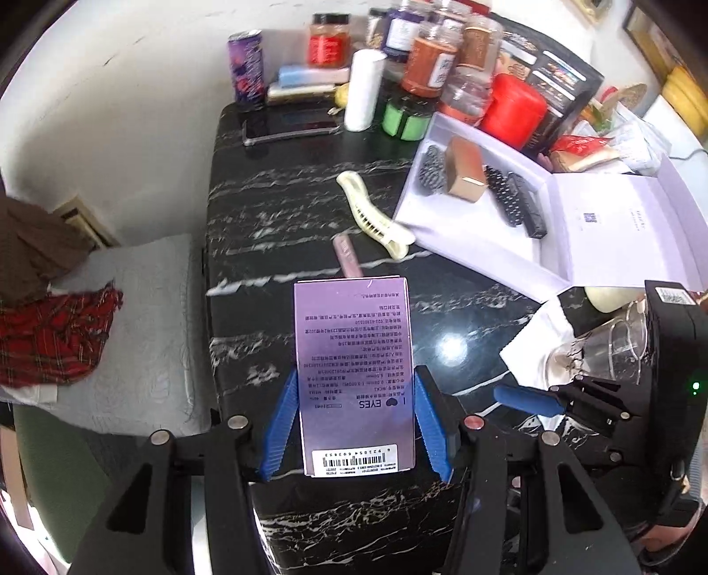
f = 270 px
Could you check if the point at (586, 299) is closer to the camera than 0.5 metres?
yes

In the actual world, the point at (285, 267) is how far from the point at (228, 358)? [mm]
approximately 104 millimetres

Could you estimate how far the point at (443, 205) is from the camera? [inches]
approximately 12.6 inches

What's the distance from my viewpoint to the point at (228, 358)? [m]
approximately 0.228 metres

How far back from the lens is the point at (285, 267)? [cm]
approximately 26.6 centimetres

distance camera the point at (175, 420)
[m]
approximately 0.427 metres

